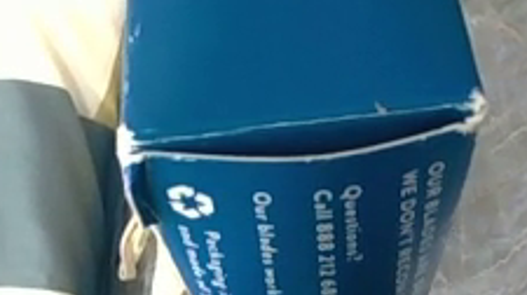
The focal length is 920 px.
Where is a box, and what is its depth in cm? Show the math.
Location: (305, 104)
Opposite edges: (127, 63), (475, 81)
Size in the image = sqrt((475 - 127)**2 + (81 - 63)**2) = 348 px
Physical size ~ 3.1 cm
Depth = focal length * physical size / size in the image = 920 * 3.1 / 348 = 8.2 cm
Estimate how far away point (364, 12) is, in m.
0.084
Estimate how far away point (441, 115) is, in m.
0.079
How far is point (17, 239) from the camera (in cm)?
69.1
